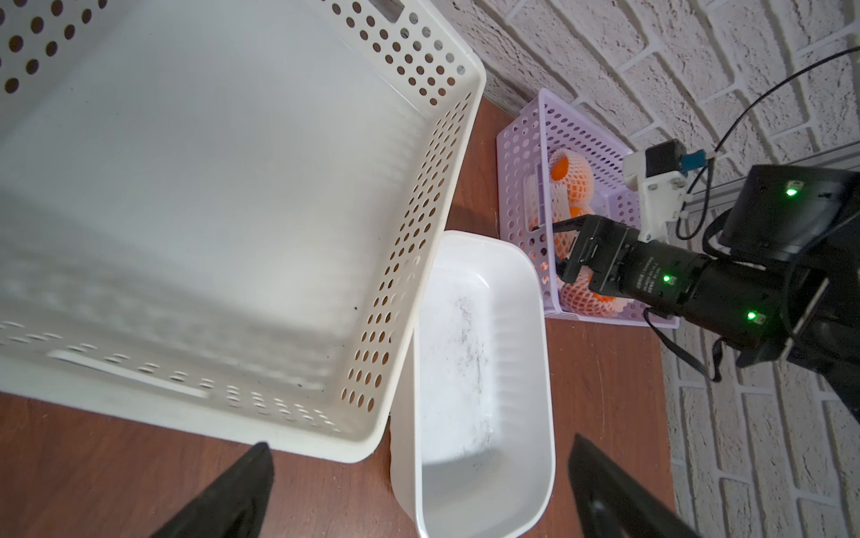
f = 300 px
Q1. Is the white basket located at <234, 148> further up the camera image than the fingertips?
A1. Yes.

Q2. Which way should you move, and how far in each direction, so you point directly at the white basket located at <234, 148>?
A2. I'd say 0.151 m left and 0.065 m up.

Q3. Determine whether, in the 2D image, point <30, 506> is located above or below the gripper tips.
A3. In the 2D image, point <30, 506> is below the gripper tips.

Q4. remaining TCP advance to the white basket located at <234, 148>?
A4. About 0.196 m along the axis.

